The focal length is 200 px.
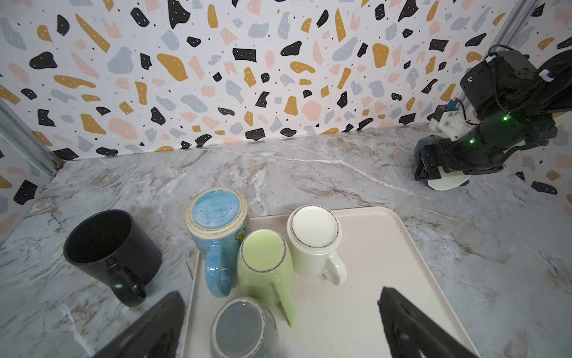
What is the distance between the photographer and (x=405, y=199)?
439 mm

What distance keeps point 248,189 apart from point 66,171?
0.441 metres

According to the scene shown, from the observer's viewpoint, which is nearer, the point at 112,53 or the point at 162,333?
the point at 162,333

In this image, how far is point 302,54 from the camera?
47.5 centimetres

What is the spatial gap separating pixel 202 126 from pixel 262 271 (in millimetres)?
437

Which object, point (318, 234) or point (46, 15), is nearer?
point (318, 234)

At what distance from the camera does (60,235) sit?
1.220ft

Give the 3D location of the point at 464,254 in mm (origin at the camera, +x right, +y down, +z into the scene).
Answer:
(326, 114, 359)

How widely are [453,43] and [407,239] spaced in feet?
1.698

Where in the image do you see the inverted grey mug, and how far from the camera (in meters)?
(240, 326), 0.198 meters

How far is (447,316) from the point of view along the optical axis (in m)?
0.292

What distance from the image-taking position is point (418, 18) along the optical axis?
1.552ft

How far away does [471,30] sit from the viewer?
0.513 meters

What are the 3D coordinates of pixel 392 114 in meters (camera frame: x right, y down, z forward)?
(0.351, -0.214, 0.639)

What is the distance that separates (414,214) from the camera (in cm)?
41.4

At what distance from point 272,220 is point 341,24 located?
17.14 inches

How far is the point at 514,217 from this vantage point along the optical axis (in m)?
0.413

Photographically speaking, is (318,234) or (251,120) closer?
(318,234)
